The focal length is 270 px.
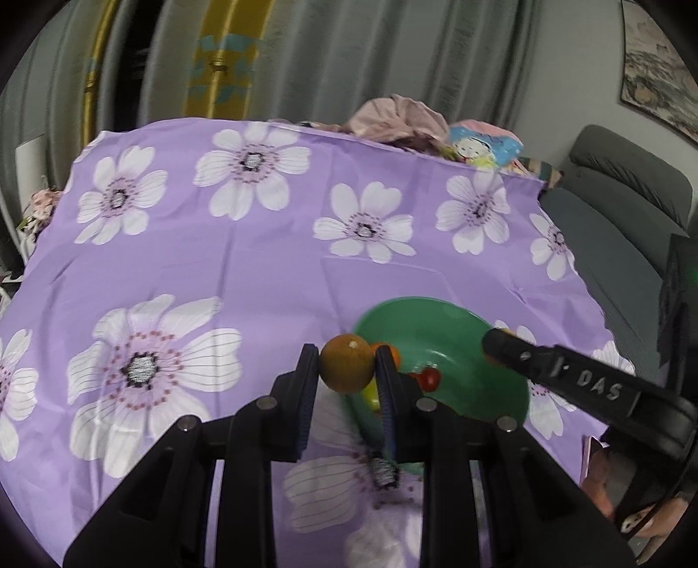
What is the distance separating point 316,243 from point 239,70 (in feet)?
2.54

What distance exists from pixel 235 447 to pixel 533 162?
48.74 inches

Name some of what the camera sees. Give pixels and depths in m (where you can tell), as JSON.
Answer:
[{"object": "grey sofa", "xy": [620, 206]}, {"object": "round brown fruit", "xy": [348, 361], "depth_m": 0.110}, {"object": "cartoon-print bag", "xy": [480, 149], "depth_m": 0.584}, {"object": "green bowl", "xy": [454, 315], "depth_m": 0.327}]

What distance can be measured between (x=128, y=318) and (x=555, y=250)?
3.053 ft

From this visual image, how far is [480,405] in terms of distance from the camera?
0.928ft

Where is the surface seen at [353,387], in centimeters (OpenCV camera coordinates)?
(0.2, 4.5, 11.2)

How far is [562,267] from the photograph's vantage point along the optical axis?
0.56 meters

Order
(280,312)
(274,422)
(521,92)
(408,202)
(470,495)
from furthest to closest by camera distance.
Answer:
(521,92), (408,202), (280,312), (274,422), (470,495)

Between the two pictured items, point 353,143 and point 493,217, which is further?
point 493,217

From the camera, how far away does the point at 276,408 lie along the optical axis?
0.07 meters

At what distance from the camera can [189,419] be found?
2.57 inches

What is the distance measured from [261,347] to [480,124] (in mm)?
820

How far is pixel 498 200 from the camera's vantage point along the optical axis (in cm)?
61.2

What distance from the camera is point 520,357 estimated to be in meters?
0.12

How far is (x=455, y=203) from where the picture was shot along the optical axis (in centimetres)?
62.9

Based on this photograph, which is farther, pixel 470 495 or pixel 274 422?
pixel 274 422

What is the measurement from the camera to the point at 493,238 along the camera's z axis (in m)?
0.65

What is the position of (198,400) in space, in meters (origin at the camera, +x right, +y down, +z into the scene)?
(-0.159, 0.119, 0.229)
